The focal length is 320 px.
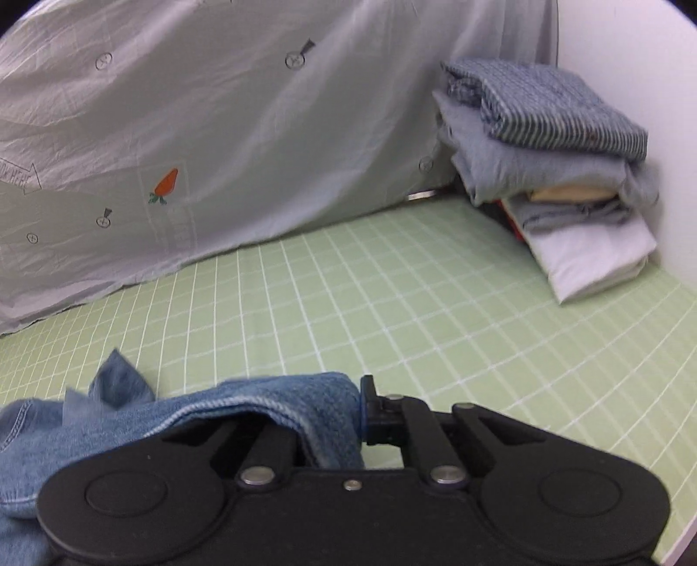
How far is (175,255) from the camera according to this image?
0.510 m

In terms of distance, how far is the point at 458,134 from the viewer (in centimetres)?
37.8

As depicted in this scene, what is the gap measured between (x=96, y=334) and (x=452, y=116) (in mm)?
618

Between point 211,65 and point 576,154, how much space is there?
1.630 ft

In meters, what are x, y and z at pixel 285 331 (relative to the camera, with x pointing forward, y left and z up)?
(0.366, 0.079, -0.037)

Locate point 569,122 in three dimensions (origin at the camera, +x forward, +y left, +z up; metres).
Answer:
(0.278, -0.253, 0.208)

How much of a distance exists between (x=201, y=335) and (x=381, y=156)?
389 mm

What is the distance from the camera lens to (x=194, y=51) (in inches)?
12.08

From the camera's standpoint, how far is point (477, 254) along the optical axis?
0.450m

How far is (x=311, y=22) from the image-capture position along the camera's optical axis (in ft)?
1.086

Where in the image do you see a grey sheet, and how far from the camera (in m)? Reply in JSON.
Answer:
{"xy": [218, 131], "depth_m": 0.402}

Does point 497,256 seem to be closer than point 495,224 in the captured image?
Yes

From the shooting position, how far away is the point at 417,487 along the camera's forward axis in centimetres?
5.2

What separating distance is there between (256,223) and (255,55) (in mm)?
279

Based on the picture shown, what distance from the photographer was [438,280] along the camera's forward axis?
1.346 feet

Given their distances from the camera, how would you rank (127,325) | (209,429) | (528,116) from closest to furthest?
(209,429) < (528,116) < (127,325)

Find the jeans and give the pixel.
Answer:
(270, 405)

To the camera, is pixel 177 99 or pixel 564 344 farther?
pixel 177 99

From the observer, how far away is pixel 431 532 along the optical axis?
4.1 cm
